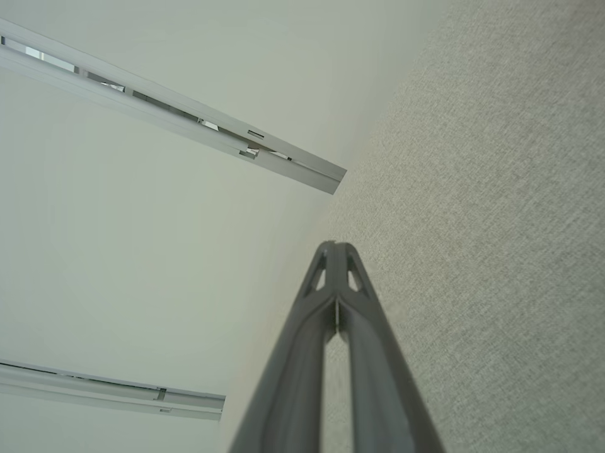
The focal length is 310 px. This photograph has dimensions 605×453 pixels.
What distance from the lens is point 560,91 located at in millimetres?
151

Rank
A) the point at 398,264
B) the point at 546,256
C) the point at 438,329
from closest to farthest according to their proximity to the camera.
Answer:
the point at 546,256 < the point at 438,329 < the point at 398,264

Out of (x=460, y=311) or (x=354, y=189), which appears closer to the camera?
(x=460, y=311)

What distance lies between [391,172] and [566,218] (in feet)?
0.581

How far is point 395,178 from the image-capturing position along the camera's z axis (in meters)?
0.285

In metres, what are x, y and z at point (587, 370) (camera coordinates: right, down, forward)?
(0.109, 0.056, 0.108)

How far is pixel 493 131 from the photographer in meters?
0.186

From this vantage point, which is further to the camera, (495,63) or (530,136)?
(495,63)

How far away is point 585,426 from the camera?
10.4cm

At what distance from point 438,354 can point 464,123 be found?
159 mm

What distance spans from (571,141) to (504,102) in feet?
0.200

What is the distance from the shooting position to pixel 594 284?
113 millimetres

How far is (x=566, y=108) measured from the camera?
5.72 inches

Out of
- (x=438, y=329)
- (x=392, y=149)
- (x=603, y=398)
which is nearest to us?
(x=603, y=398)

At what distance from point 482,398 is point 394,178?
0.629 ft

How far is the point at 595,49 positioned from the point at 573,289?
12.3 centimetres

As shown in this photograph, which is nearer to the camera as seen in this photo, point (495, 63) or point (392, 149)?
point (495, 63)

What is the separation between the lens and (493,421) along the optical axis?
136 mm

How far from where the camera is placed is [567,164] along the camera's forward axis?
137 mm

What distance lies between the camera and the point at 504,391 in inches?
5.31

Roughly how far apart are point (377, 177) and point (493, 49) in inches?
5.92

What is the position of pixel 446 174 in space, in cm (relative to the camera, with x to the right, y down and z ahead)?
(10.3, -3.7, 21.4)

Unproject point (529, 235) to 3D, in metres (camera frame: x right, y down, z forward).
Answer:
(0.112, 0.004, 0.144)
